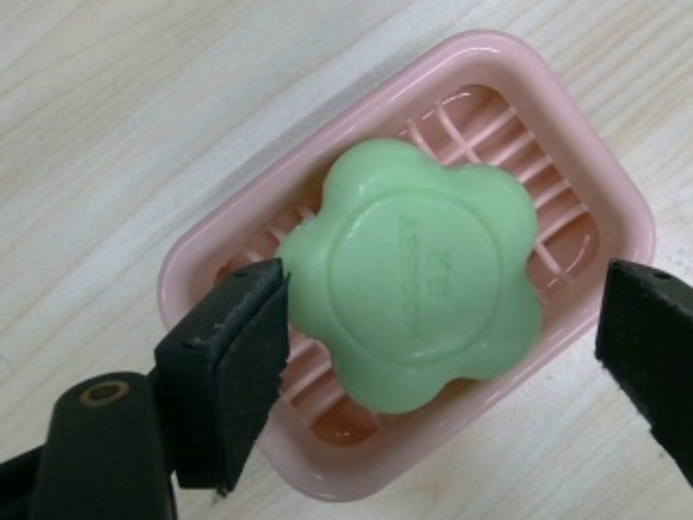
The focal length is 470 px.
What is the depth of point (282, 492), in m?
0.154
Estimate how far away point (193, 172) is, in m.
0.152
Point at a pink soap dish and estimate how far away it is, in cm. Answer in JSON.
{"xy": [477, 102], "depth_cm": 13.9}
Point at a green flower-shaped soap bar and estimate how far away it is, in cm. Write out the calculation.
Position in the image: (414, 297)
Opposite edges: (388, 139), (437, 393)
Span in pixels = sqrt((437 - 388)**2 + (393 - 139)**2) = 259 px
Actual span ~ 6.0 cm
Distance from the camera = focal length * actual span / span in pixels = 470 * 6.0 / 259 = 10.9 cm
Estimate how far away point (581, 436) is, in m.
0.159
